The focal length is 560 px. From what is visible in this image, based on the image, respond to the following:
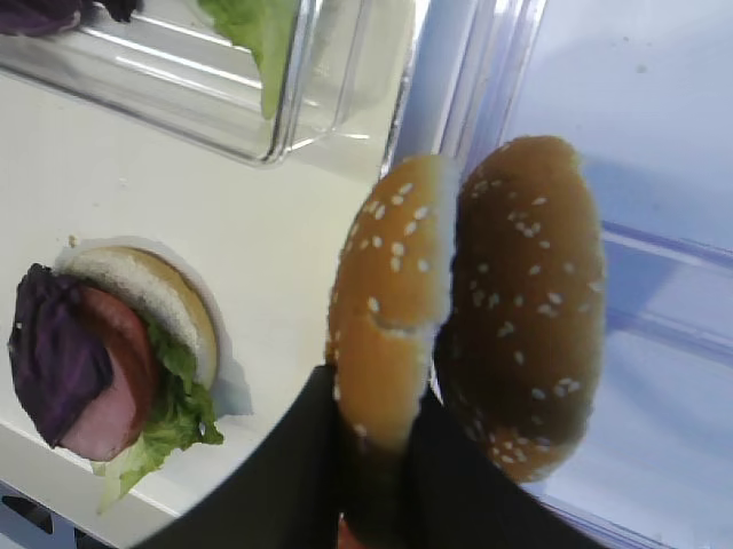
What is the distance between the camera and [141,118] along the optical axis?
0.783 feet

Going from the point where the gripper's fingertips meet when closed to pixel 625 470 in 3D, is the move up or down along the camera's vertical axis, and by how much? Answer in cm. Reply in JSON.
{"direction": "down", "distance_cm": 4.5}

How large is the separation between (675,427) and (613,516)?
45 millimetres

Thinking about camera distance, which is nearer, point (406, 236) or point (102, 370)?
point (406, 236)

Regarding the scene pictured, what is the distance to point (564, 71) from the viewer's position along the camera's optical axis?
0.587ft

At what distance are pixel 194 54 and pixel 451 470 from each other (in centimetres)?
19.8

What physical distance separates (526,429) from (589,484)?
4.48 inches

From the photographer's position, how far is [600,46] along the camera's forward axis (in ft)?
0.569

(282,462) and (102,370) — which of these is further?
(102,370)

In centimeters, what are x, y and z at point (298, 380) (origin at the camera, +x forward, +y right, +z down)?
(24.7, -3.2, 5.4)

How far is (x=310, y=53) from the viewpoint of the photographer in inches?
8.01

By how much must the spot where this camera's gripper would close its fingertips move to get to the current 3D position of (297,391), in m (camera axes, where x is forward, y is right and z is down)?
(0.130, -0.032, 0.027)

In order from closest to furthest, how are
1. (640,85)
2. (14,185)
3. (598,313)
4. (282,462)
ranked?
(282,462) → (598,313) → (640,85) → (14,185)

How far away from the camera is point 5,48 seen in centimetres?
25.6

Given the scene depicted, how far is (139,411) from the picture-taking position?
22.8 cm

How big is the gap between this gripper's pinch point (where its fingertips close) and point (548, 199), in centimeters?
6.1

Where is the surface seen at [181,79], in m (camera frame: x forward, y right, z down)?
(0.227, -0.076, -0.072)

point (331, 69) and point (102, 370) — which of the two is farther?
point (102, 370)

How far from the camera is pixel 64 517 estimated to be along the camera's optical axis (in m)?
0.294

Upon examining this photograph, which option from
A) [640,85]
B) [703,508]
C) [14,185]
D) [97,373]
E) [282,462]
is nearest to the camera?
[282,462]

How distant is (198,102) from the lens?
227 mm

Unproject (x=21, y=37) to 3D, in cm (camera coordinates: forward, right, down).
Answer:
(25.0, -15.5, -9.8)

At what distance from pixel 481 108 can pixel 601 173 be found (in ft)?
0.147

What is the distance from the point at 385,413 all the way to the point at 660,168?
0.135 metres

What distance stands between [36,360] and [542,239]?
21.1 cm

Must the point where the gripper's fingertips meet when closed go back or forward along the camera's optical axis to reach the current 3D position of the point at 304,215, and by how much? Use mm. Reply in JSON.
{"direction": "forward", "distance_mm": 105}

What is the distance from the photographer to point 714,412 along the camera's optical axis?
0.625ft
